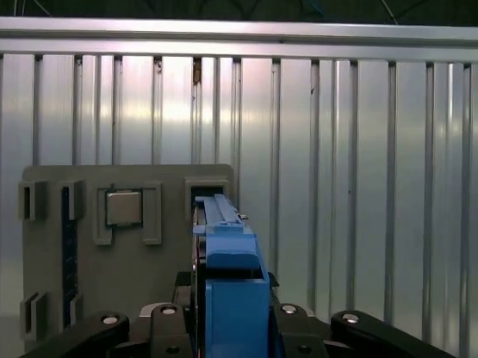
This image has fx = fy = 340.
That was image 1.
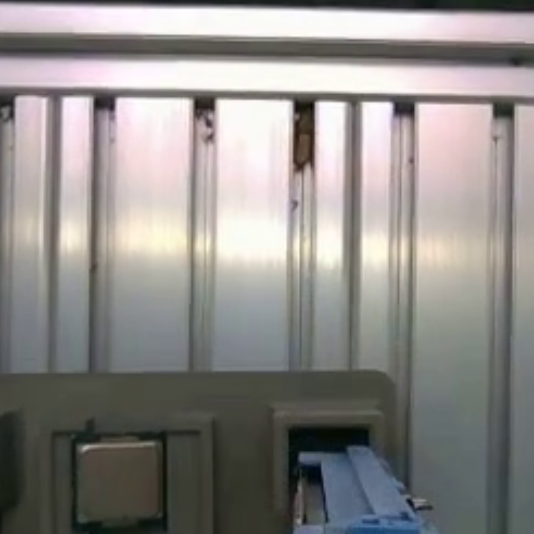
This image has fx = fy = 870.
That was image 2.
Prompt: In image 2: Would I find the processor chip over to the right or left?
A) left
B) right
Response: A

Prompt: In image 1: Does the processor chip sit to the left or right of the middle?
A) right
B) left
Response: B

